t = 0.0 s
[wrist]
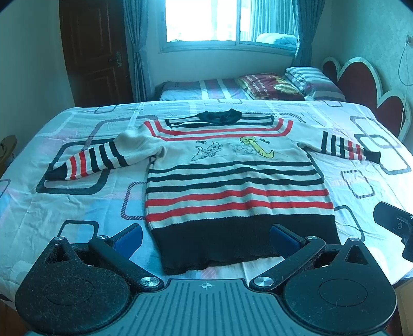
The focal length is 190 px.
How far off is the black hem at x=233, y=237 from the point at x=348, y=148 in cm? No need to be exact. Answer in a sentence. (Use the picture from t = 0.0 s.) Taking depth into account, the point at x=348, y=148 and the black hem at x=233, y=237 are 53 cm apart.
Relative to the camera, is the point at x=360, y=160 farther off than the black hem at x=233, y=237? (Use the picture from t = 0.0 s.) yes
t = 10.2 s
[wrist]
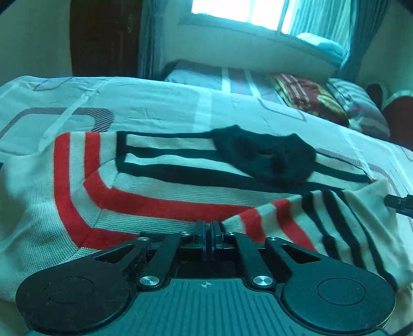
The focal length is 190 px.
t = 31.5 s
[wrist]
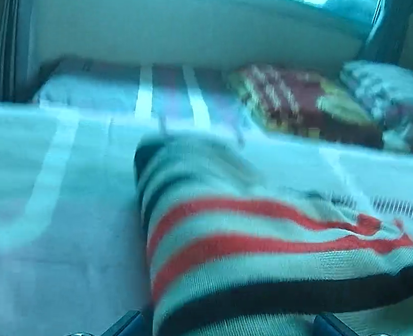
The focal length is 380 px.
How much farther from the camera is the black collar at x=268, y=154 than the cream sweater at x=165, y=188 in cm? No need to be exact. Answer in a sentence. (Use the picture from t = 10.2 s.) The depth gap between the cream sweater at x=165, y=188 and the farther black collar at x=268, y=154 is 6 cm.
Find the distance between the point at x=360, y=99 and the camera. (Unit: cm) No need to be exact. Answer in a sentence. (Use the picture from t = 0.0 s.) From where the picture was taken, the point at x=360, y=99 is about 138 cm away.
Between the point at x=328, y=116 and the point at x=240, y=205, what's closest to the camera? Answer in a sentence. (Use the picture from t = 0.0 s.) The nearer to the camera, of the point at x=328, y=116 and the point at x=240, y=205, is the point at x=240, y=205.
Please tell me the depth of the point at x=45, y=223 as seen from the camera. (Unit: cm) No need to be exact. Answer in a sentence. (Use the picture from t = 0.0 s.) The point at x=45, y=223 has a depth from the camera of 32 cm.
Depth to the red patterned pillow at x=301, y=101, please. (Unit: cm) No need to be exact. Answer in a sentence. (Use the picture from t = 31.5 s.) The distance from the camera to the red patterned pillow at x=301, y=101 comes out to 134 cm.
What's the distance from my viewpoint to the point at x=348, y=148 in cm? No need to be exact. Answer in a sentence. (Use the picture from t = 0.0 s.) The point at x=348, y=148 appears at a camera distance of 54 cm.
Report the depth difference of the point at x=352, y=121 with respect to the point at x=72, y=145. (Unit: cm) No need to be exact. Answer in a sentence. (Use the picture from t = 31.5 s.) Relative to the point at x=72, y=145, the point at x=352, y=121 is further back by 93 cm.
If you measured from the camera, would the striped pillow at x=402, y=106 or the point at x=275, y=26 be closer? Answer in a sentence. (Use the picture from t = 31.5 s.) Of the striped pillow at x=402, y=106 and the point at x=275, y=26, nearest the camera position is the striped pillow at x=402, y=106.
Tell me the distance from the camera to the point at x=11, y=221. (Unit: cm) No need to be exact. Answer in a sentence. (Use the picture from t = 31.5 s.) The camera is separated from the point at x=11, y=221 by 27 cm.
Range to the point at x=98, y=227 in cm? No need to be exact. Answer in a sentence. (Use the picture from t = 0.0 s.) The point at x=98, y=227 has a depth from the camera of 33 cm.
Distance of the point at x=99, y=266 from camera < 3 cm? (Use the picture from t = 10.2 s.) no
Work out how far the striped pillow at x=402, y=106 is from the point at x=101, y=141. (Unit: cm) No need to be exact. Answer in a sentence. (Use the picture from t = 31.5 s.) The distance separating the striped pillow at x=402, y=106 and the point at x=101, y=141 is roughly 136 cm.
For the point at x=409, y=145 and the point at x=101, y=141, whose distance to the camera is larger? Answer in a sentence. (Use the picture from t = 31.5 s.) Between the point at x=409, y=145 and the point at x=101, y=141, the object deeper in the scene is the point at x=409, y=145.
